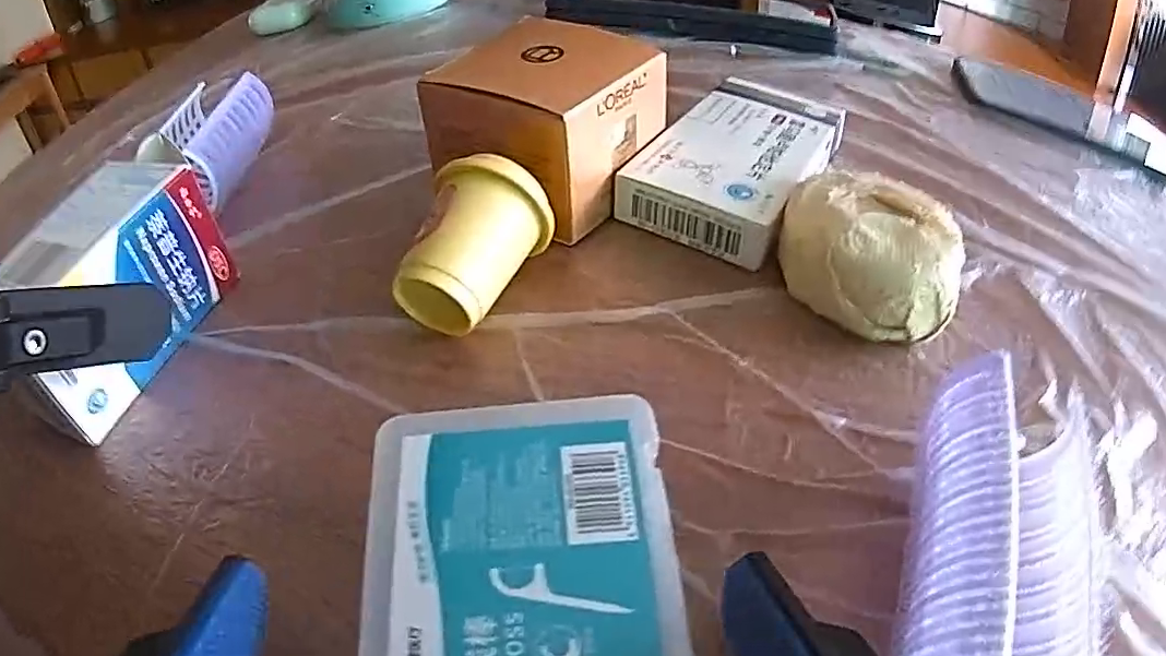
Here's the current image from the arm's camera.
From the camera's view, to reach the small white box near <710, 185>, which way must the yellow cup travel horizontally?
right
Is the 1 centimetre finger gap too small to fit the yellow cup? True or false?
true
